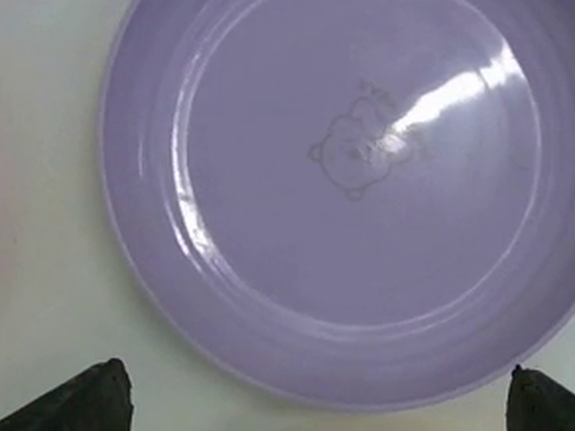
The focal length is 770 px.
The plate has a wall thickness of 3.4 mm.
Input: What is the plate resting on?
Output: A pale, whitish surface.
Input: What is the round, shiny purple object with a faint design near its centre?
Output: The round, shiny purple object is a plate.
Input: What distance separates the purple plate at <371, 142> from the spot at pixel <160, 337>? Roughly is fine.
Output: 5 inches
Input: How far into the scene is the purple plate at <371, 142>, counting from the camera? Roughly is fine.
Output: 12 inches
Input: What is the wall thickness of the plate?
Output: 3.4 mm
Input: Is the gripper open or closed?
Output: The gripper is open.
Input: How far is it from the spot at pixel <193, 75> over to the spot at pixel <156, 8>? Roughly is fine.
Output: 1 inch
